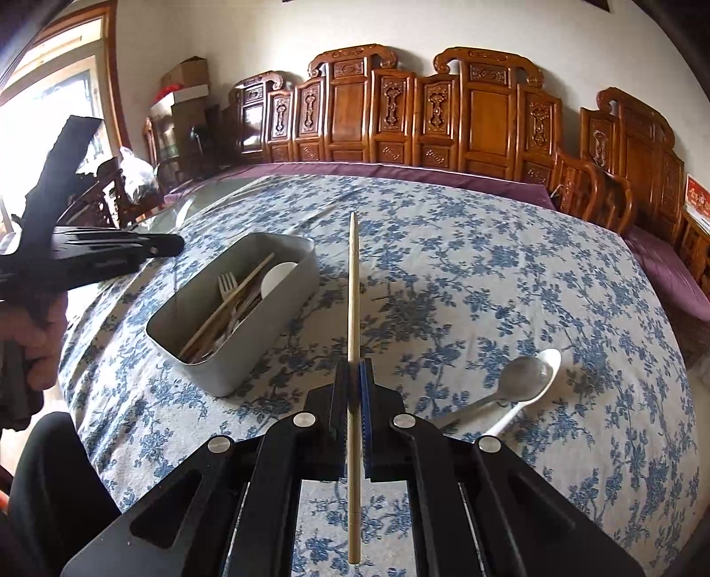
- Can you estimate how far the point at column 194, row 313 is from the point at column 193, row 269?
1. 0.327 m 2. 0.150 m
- 2
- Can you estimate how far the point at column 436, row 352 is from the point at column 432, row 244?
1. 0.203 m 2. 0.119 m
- 1
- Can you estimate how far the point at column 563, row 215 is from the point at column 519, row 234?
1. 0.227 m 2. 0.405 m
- 1
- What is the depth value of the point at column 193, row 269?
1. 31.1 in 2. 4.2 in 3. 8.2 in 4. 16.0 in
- 4
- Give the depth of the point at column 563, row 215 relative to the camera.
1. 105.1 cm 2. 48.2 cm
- 2
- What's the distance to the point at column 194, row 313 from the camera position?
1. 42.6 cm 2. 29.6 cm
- 2
